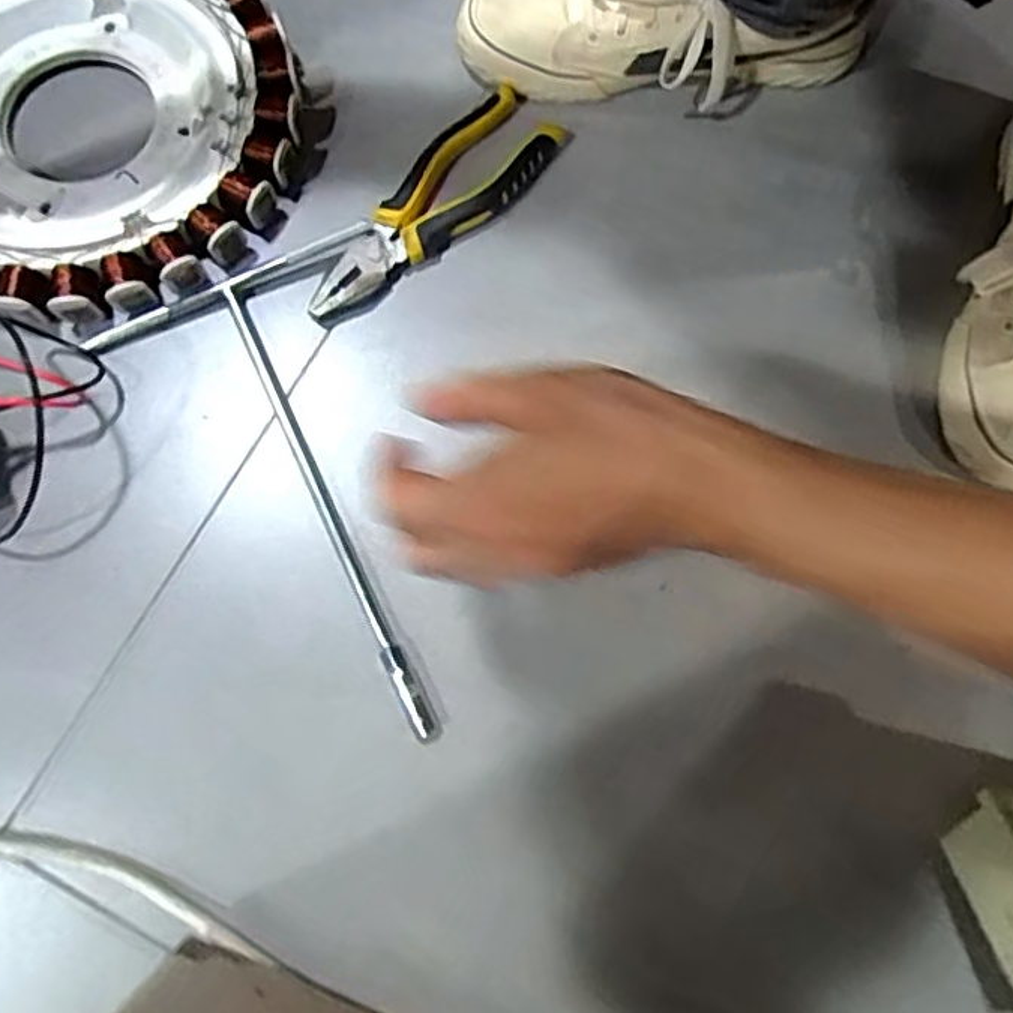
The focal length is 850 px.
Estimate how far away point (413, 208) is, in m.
0.506
